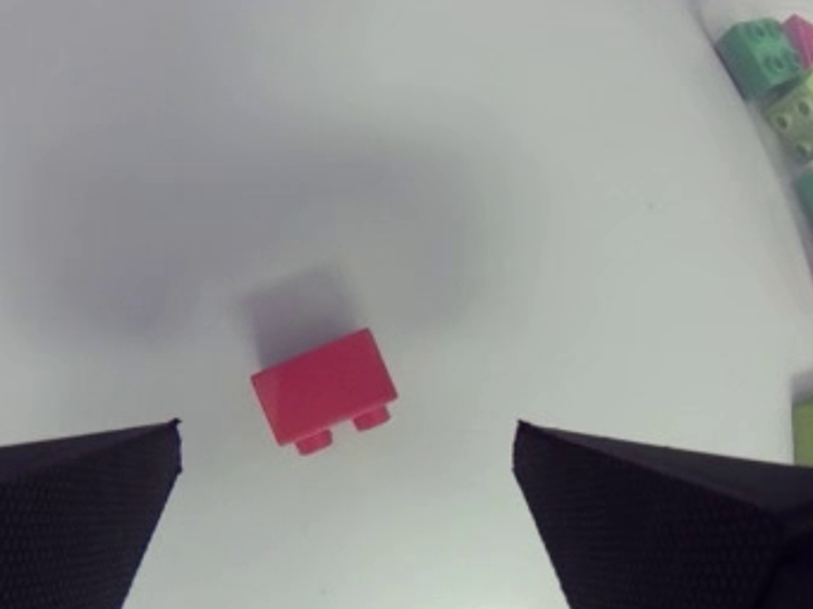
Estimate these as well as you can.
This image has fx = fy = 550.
Question: What's the actual width across the small oblong red plastic brick?
Answer: 2.0 centimeters

Question: Estimate the physical length of the small oblong red plastic brick from the picture.
Answer: 3.2 centimeters

